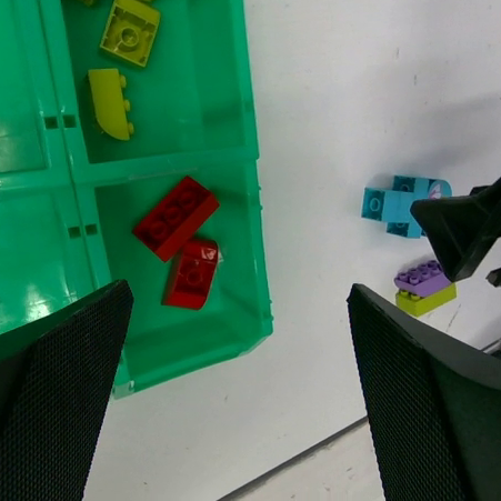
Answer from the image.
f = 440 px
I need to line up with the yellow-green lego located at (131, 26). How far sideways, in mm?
Left 85 millimetres
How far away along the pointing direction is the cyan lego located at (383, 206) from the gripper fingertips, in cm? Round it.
Around 22 centimetres
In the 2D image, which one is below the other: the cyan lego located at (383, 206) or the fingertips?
The fingertips
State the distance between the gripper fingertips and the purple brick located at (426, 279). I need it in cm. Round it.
Around 38 centimetres
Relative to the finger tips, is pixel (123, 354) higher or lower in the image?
Lower
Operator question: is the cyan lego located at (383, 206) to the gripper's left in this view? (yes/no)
No
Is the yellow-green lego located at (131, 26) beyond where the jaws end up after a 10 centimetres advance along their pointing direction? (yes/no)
Yes
